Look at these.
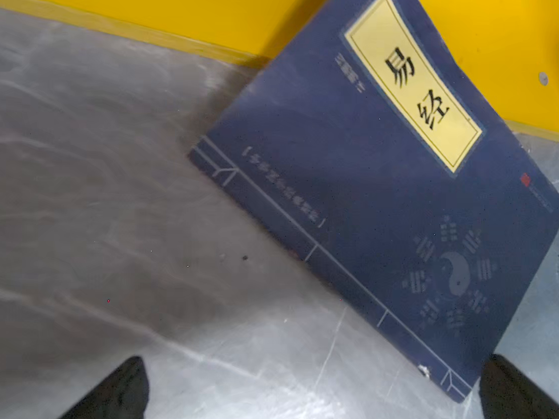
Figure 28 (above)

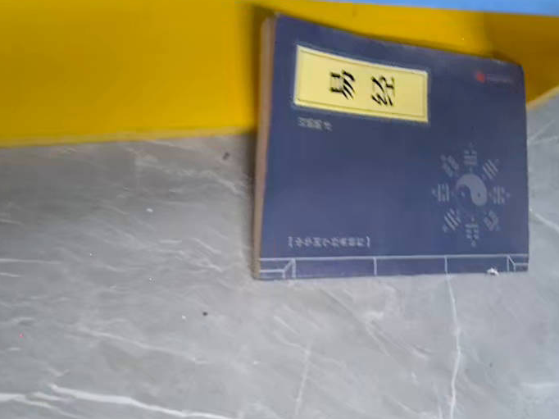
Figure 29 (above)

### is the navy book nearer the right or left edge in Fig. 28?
right

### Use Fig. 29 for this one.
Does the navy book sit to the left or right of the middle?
right

